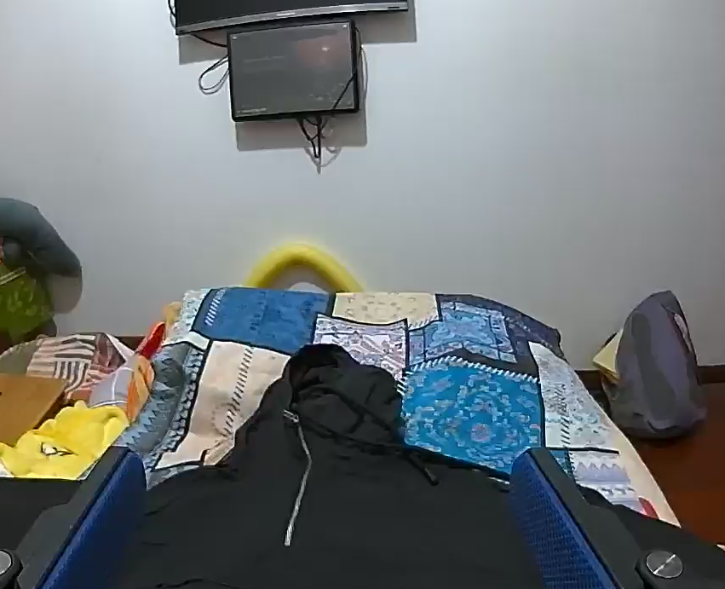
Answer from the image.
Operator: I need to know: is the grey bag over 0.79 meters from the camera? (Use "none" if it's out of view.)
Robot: yes
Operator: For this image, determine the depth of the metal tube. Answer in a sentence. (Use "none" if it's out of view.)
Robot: none
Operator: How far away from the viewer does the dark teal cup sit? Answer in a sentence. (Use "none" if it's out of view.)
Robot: none
